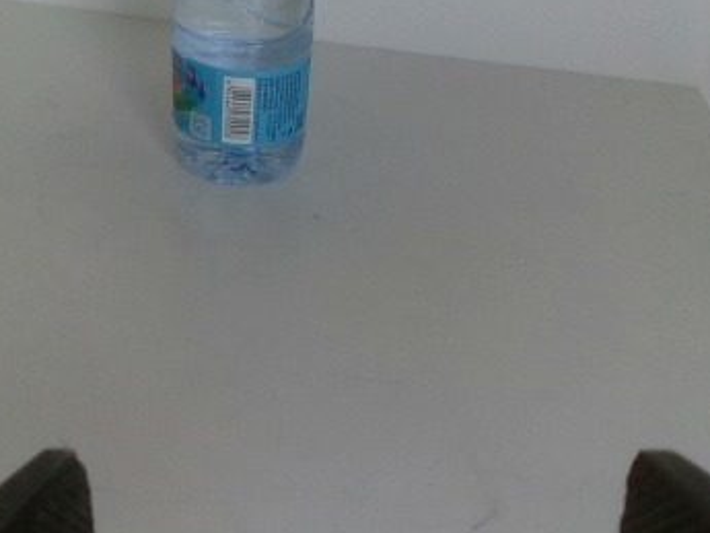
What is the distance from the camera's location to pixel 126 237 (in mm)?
403

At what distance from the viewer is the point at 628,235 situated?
1.492 ft

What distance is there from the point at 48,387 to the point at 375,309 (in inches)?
5.23

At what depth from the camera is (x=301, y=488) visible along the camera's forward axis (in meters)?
0.295

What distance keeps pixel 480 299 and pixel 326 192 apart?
0.340 feet

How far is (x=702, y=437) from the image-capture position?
340 mm

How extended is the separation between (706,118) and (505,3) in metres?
0.143

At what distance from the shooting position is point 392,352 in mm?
359

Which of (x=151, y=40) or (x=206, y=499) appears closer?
(x=206, y=499)

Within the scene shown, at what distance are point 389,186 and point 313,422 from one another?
0.178 m

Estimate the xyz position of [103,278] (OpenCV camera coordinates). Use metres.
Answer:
(-0.103, 0.005, 0.376)

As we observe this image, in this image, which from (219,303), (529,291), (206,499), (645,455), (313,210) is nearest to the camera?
(645,455)

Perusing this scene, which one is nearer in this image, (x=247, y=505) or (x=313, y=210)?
(x=247, y=505)

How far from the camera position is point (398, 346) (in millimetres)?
363

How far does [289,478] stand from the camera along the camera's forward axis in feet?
0.979

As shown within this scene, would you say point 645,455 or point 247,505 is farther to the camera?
point 247,505

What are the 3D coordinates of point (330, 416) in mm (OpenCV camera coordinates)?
(-9, 52, 324)

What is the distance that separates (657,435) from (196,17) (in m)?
0.250

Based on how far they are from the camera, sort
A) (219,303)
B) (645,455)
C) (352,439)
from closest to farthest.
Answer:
(645,455)
(352,439)
(219,303)

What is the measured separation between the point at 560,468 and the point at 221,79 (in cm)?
21.5

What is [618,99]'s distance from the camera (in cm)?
59.5

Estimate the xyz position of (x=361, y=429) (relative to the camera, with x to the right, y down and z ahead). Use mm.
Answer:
(2, 56, 321)

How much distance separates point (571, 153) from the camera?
20.56 inches
